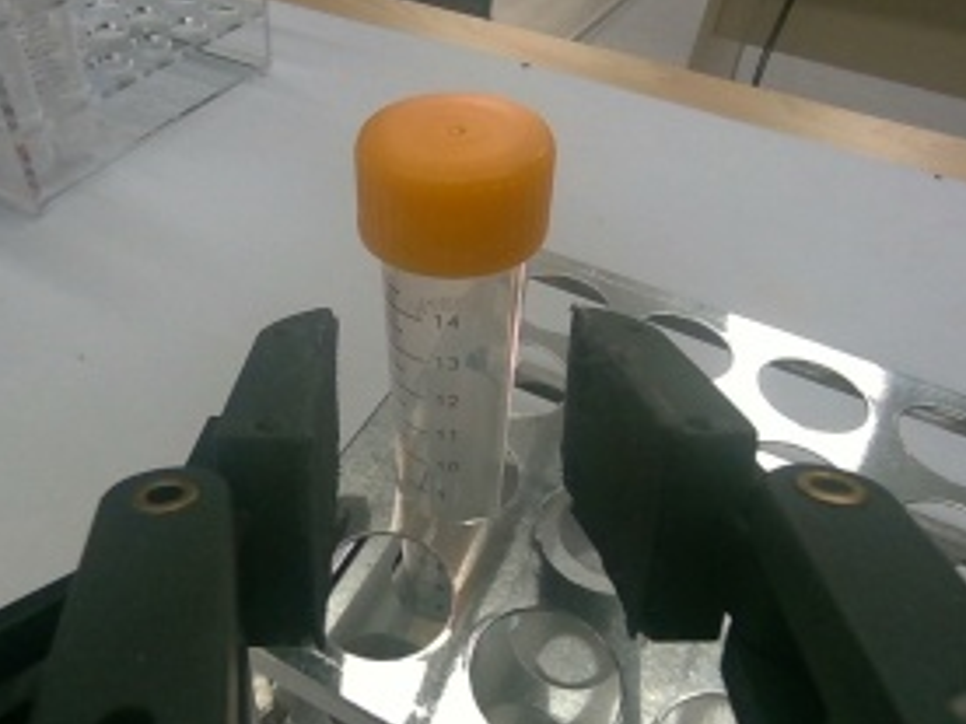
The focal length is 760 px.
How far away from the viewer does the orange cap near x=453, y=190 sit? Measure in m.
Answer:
approximately 0.073 m
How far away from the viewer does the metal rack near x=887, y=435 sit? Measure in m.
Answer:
approximately 0.125 m
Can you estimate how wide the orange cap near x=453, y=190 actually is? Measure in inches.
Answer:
approximately 0.8 in
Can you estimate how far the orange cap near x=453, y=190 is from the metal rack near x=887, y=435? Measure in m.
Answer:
approximately 0.096 m
